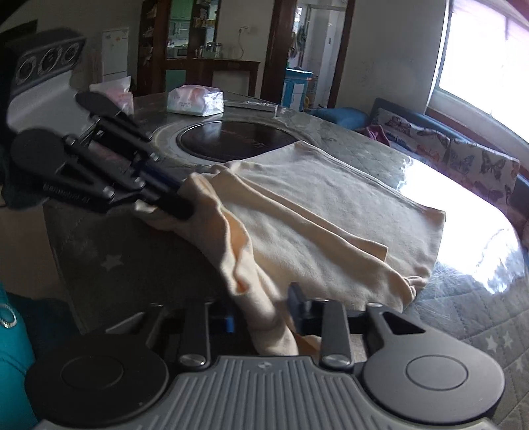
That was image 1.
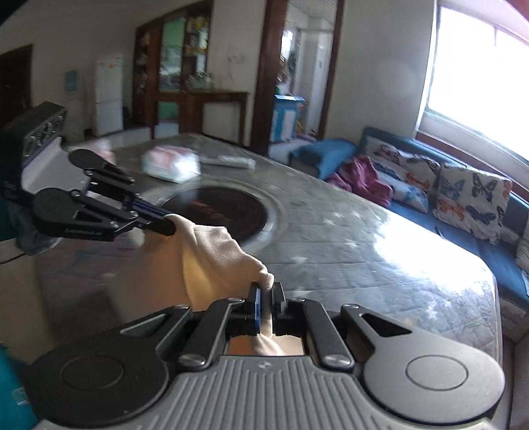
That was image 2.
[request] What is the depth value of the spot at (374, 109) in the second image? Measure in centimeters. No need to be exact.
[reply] 169
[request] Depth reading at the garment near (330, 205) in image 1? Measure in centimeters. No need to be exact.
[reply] 28
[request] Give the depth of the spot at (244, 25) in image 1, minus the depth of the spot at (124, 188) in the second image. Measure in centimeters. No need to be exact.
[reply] 176
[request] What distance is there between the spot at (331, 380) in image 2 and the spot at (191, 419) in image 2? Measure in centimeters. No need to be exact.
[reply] 3
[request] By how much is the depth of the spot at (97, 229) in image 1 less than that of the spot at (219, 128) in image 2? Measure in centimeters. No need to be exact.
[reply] 249
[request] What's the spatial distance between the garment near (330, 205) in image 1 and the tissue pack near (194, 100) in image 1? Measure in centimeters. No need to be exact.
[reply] 42
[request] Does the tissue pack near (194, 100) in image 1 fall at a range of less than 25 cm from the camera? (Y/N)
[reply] N
